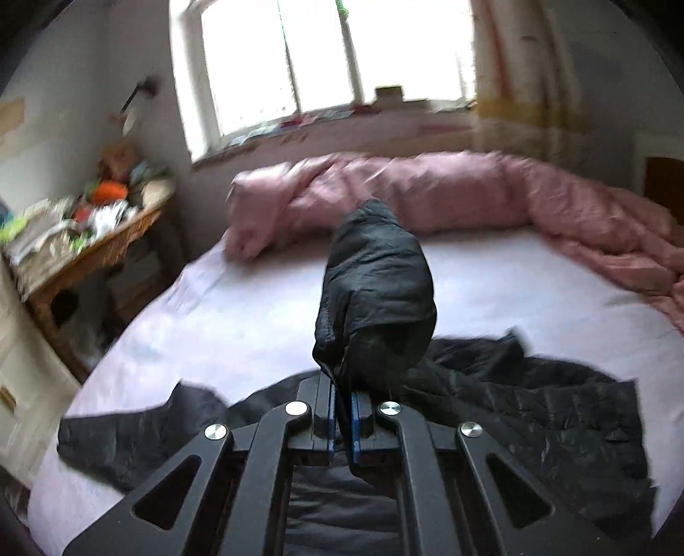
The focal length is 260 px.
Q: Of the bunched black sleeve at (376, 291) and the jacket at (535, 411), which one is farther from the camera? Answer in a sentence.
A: From the camera's viewpoint, the farther of the jacket at (535, 411) and the bunched black sleeve at (376, 291) is the jacket.
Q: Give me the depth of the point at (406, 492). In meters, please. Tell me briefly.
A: The depth of the point at (406, 492) is 0.048m.
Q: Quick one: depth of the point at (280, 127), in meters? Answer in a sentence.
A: From the viewpoint of this photo, the point at (280, 127) is 0.939m away.
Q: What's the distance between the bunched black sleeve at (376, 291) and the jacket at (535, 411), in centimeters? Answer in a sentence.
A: The distance of the bunched black sleeve at (376, 291) from the jacket at (535, 411) is about 28.7cm.
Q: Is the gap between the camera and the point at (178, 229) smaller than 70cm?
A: no
